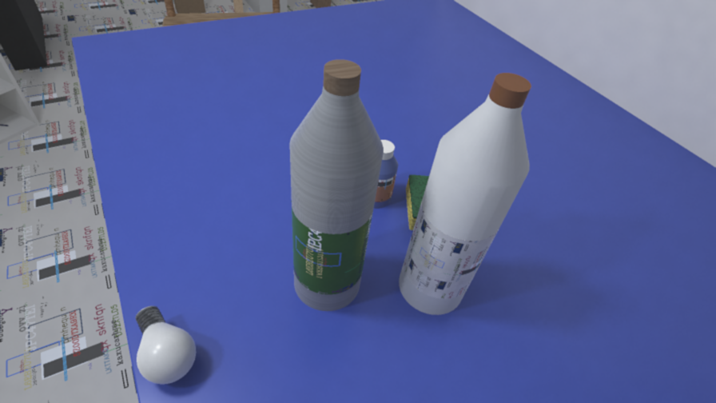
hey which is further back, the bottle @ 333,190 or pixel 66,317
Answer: Pixel 66,317
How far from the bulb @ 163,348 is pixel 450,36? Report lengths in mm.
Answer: 1022 millimeters
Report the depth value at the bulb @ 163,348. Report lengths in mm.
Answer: 420 millimeters
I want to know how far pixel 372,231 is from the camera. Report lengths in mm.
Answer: 625 millimeters
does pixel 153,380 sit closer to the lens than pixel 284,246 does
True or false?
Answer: True
